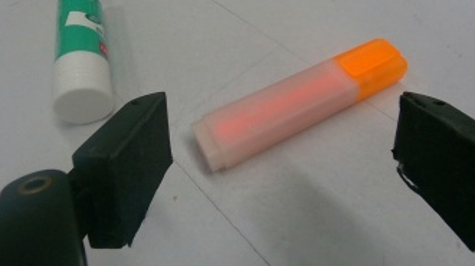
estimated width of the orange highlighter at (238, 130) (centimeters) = 2.6
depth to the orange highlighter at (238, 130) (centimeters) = 13.8
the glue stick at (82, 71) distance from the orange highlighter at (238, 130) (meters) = 0.078
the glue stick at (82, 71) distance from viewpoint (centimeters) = 14.5
